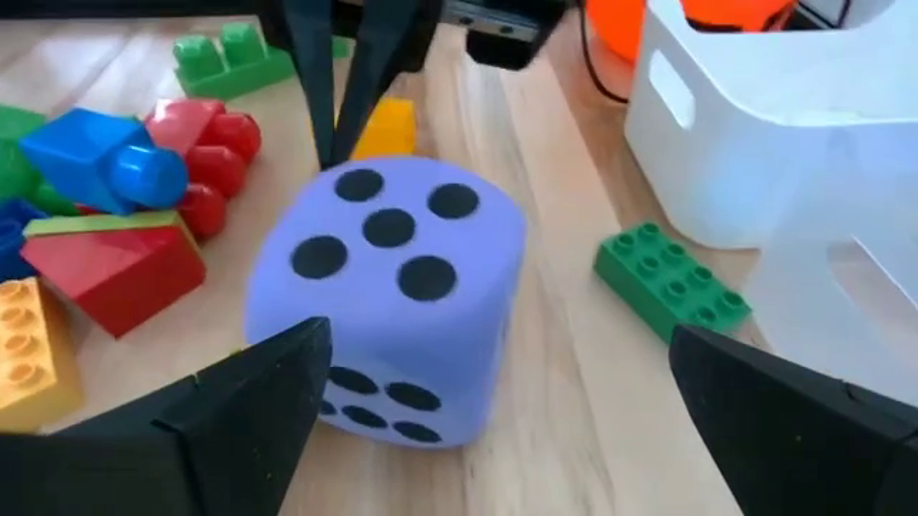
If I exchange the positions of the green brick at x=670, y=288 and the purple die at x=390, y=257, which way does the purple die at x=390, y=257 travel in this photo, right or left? right
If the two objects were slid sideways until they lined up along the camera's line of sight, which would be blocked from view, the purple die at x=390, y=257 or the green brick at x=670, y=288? the green brick
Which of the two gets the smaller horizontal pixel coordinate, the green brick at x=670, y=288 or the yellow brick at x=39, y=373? the yellow brick
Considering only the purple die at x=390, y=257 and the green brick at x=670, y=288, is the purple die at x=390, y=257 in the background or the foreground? the foreground
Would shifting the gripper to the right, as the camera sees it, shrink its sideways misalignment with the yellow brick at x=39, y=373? no
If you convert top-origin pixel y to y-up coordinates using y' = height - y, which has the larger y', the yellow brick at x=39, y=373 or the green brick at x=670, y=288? the green brick
